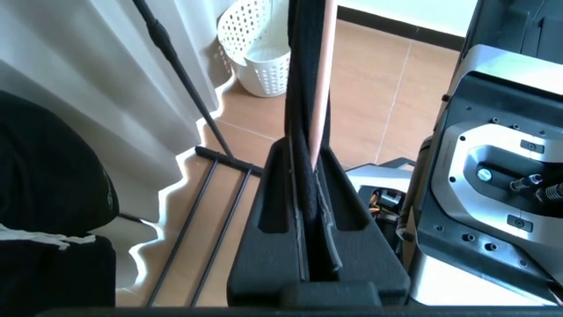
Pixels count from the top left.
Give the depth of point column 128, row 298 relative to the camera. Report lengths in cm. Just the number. 118.1
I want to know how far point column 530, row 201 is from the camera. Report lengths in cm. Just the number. 35.3
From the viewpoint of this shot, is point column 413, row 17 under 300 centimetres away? Yes
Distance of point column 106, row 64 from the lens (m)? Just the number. 0.719
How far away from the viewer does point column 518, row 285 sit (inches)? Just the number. 12.6
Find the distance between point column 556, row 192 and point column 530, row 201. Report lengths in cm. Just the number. 2.7
